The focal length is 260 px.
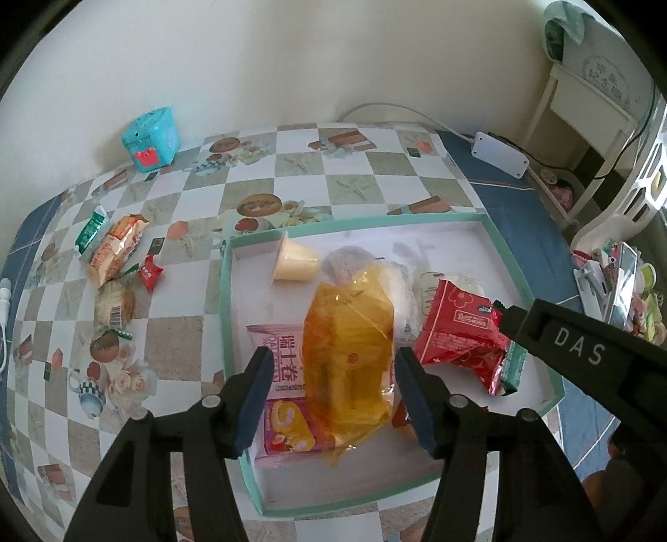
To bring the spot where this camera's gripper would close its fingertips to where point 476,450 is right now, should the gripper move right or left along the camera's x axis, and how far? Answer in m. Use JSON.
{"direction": "right", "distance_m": 0.040}

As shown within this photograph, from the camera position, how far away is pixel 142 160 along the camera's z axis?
0.956 ft

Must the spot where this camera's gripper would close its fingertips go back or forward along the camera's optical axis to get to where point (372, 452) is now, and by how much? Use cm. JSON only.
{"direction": "forward", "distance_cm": 3.5}

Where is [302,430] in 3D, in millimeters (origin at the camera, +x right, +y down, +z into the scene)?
(-19, 90, 142)

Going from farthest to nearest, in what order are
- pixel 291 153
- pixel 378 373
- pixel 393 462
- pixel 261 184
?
pixel 291 153 → pixel 261 184 → pixel 393 462 → pixel 378 373

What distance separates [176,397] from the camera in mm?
174

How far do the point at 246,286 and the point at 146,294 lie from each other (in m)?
0.116

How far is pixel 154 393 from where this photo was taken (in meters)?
0.172

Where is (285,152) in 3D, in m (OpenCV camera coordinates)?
(-0.069, -0.196, 0.334)

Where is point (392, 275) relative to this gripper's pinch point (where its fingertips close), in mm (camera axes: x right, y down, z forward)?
(46, -43, 60)

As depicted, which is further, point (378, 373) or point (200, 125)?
point (200, 125)

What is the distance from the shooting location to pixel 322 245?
24.8 centimetres

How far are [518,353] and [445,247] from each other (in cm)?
13.8

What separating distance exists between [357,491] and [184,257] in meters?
0.274

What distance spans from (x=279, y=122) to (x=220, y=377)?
15.95 inches

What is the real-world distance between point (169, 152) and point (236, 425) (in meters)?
0.428

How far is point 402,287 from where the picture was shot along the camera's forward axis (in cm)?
19.0

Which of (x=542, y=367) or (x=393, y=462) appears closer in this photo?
(x=393, y=462)

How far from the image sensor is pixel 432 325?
177mm

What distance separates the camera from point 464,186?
0.323 metres

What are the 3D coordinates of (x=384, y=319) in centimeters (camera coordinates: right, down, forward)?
(2.7, 1.7, 13.1)

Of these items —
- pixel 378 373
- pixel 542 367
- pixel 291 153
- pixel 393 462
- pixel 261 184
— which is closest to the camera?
pixel 378 373

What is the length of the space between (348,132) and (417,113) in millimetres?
134

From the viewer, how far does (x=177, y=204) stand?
277 millimetres

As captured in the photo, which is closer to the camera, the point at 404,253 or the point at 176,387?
the point at 176,387

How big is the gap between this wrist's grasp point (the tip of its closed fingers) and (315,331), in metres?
0.015

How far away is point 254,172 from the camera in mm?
309
